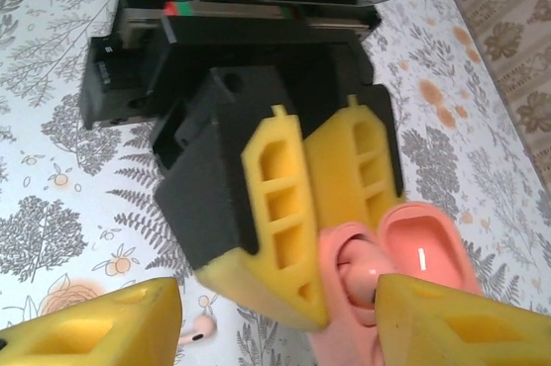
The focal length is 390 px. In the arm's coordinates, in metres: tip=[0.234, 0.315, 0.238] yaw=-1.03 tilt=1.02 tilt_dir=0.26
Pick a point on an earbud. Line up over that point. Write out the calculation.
Earbud: pixel (363, 260)
Spot straight below the gripper: (270, 297)
Offset right in the image: about 0.025 m
Offset up in the image: about 0.010 m
Image right, in the arm's axes = (cos(yaw), sin(yaw)) = (cos(-1.03), sin(-1.03)) = (0.515, -0.857)
Image up, in the arm's axes = (-sin(yaw), cos(yaw)) = (0.857, 0.515)
Move = offset right * image right + offset up * image up = 0.025 * (0.515, -0.857) + 0.010 * (0.857, 0.515) = (0.021, -0.016) m
Target = tip + move = (0.234, 0.315) + (0.021, -0.016) = (0.255, 0.299) m
Distance to move = sqrt(0.021^2 + (-0.016)^2) = 0.026 m
Lined up before the move (within 0.02 m)? 0.026 >= 0.02, so no
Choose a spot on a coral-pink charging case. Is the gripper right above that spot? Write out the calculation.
Coral-pink charging case: pixel (417, 235)
Spot straight below the gripper: (270, 297)
Offset right in the image: about 0.039 m
Offset up in the image: about 0.016 m
Image right, in the arm's axes = (cos(yaw), sin(yaw)) = (cos(-1.03), sin(-1.03)) = (0.515, -0.857)
Image up, in the arm's axes = (-sin(yaw), cos(yaw)) = (0.857, 0.515)
Move = offset right * image right + offset up * image up = 0.039 * (0.515, -0.857) + 0.016 * (0.857, 0.515) = (0.034, -0.025) m
Target = tip + move = (0.234, 0.315) + (0.034, -0.025) = (0.268, 0.290) m
Distance to move = sqrt(0.034^2 + (-0.025)^2) = 0.042 m
Lined up (within 0.02 m)? 0.042 >= 0.02, so no
